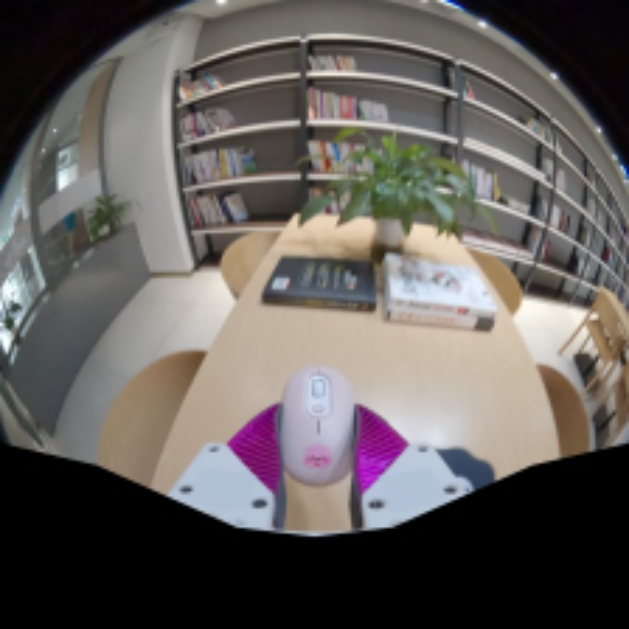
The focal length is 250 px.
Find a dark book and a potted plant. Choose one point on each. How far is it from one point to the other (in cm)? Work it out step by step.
Dark book: pixel (315, 282), depth ≈ 55.9 cm
Potted plant: pixel (402, 183), depth ≈ 49.3 cm
Gap across the image ≈ 31.0 cm
Depth gap = 55.9 - 49.3 = 6.6 cm
Straight-line distance = √(gap across the image² + depth gap²) = √(31.0² + 6.6²) = 31.7 cm
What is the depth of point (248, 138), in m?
1.65
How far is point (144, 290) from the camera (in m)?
2.04
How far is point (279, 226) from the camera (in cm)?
187.9
